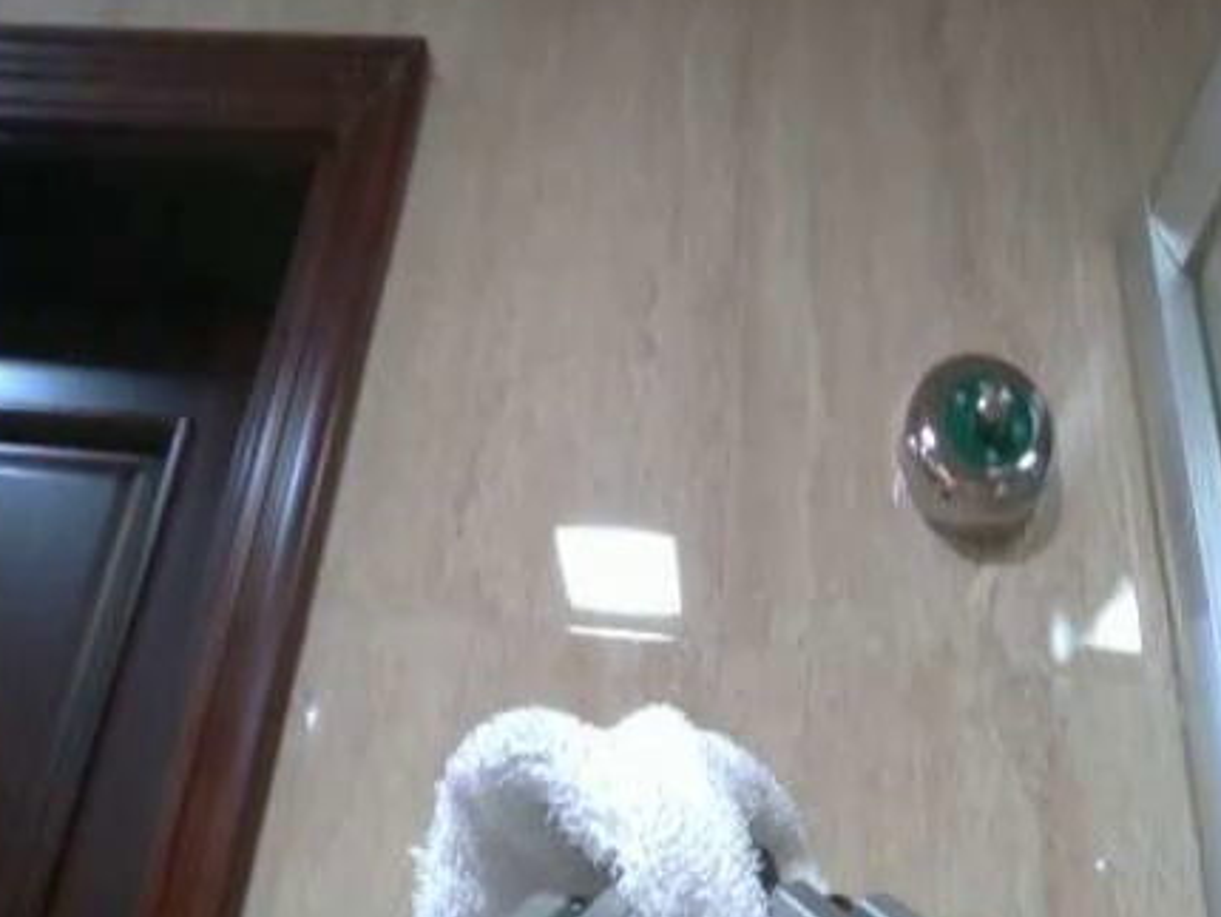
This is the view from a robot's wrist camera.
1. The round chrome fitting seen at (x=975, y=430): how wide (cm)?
8.9 centimeters
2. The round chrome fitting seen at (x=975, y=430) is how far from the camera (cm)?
56.8 centimeters
